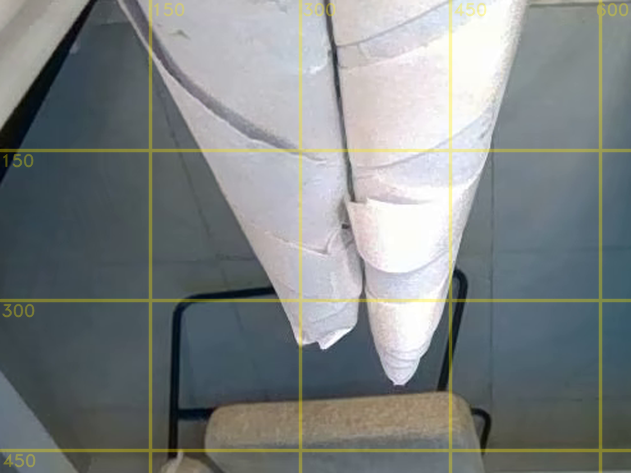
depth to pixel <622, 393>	1.89 m.
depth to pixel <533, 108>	1.39 m.
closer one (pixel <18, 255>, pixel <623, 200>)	Pixel <623, 200>.
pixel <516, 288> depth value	1.69 m.
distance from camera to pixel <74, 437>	2.21 m.
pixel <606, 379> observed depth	1.86 m.
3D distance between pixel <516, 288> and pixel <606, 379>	0.38 m.
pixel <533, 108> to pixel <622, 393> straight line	0.86 m.
